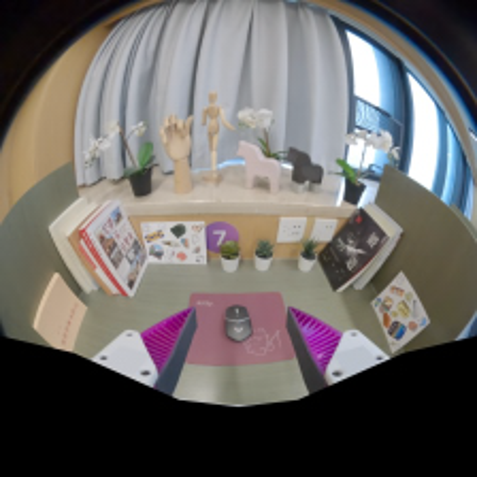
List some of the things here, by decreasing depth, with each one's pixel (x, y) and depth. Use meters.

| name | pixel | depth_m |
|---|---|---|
| small potted succulent | [307, 256] | 0.599 |
| small potted succulent | [262, 256] | 0.592 |
| white wall socket | [322, 228] | 0.581 |
| purple round sign | [218, 233] | 0.575 |
| white wall socket | [290, 228] | 0.574 |
| sticker sheet | [165, 241] | 0.568 |
| small potted succulent | [228, 250] | 0.558 |
| black horse figurine | [305, 171] | 0.554 |
| pink horse figurine | [256, 165] | 0.541 |
| white potted orchid | [354, 188] | 0.538 |
| white potted orchid | [262, 120] | 0.521 |
| wooden mannequin figure | [214, 111] | 0.498 |
| white potted orchid | [139, 173] | 0.497 |
| book | [360, 239] | 0.488 |
| wooden hand model | [175, 139] | 0.457 |
| book | [392, 231] | 0.400 |
| black computer mouse | [239, 326] | 0.396 |
| pink mouse pad | [209, 346] | 0.382 |

